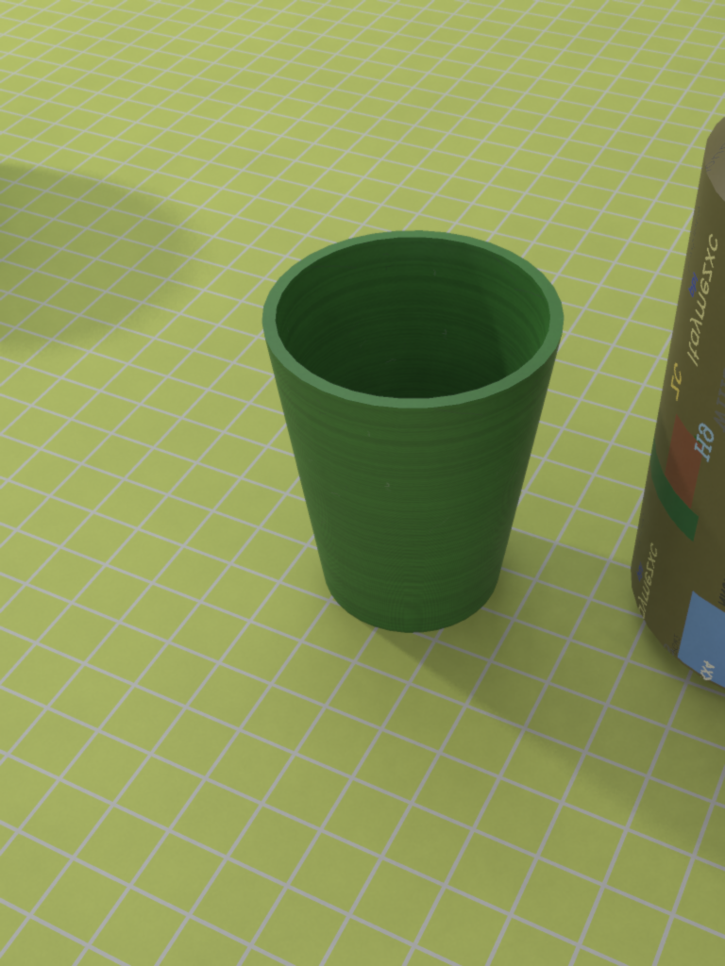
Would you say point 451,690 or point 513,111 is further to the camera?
point 513,111

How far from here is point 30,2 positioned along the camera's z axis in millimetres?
619

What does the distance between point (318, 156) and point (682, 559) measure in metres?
0.27

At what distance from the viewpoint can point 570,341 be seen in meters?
0.41

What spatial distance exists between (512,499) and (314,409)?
5.8cm

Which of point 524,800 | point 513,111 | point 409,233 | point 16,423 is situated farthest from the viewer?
point 513,111

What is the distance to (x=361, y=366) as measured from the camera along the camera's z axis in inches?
12.75

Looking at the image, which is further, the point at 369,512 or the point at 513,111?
the point at 513,111

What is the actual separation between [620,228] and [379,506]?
21.8 cm

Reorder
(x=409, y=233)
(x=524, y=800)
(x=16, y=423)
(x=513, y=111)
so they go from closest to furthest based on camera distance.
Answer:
(x=524, y=800) → (x=409, y=233) → (x=16, y=423) → (x=513, y=111)

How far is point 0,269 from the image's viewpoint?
449 mm

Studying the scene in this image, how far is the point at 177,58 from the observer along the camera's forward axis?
1.870 feet

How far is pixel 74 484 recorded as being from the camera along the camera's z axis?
1.204 feet

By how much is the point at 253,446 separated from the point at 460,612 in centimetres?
9.1

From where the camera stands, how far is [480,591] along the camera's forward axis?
32.2 cm

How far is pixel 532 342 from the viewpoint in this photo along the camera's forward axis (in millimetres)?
296

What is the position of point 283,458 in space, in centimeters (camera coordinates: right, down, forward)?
(-2.3, -0.7, 37.3)

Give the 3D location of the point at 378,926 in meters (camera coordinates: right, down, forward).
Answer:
(0.003, 0.093, 0.266)

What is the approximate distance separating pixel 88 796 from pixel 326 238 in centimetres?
23.8

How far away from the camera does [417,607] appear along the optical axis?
315 millimetres

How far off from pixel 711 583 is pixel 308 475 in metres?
0.10

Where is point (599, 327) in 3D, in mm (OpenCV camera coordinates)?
(78, -51, 416)
